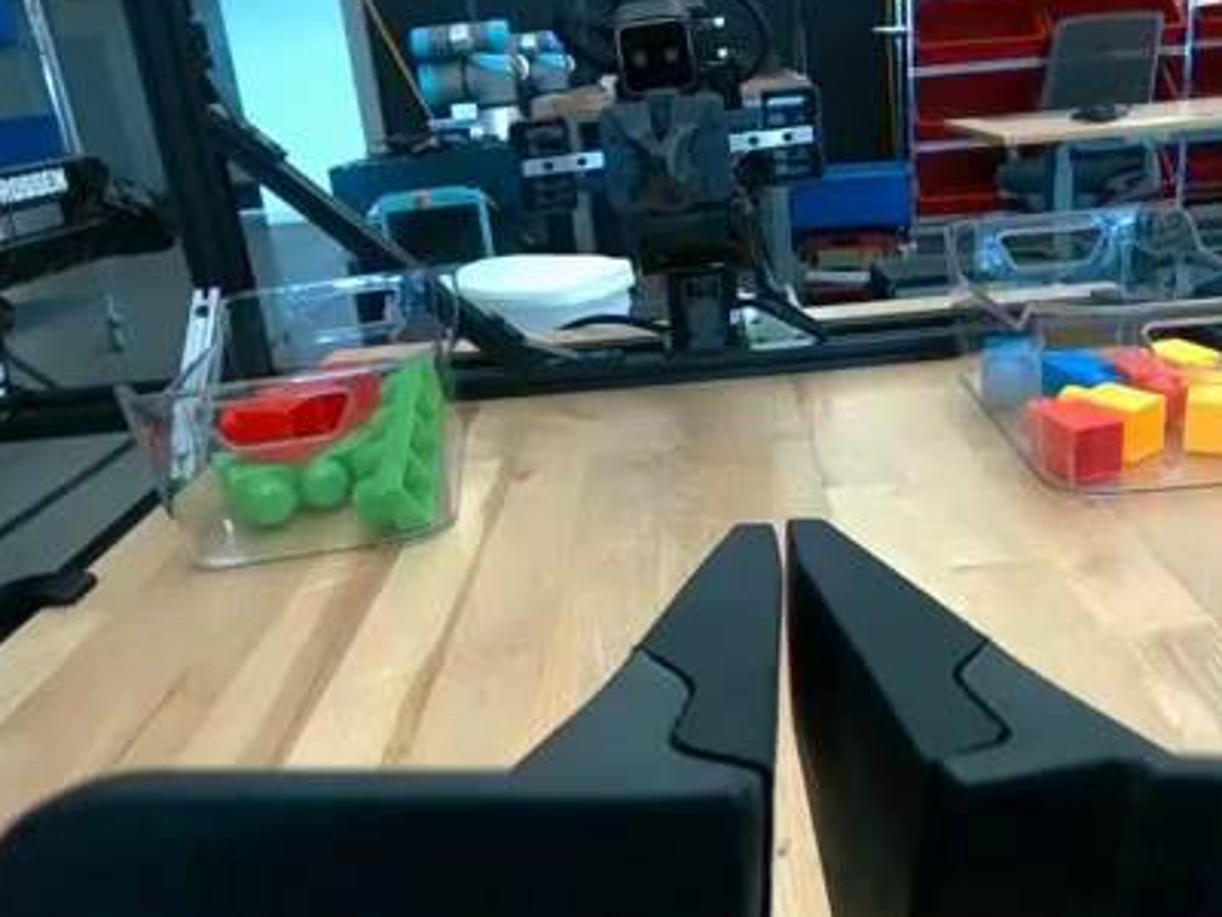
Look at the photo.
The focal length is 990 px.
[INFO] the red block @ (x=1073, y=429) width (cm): 4.5
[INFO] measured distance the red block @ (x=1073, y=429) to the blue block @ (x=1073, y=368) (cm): 4.0
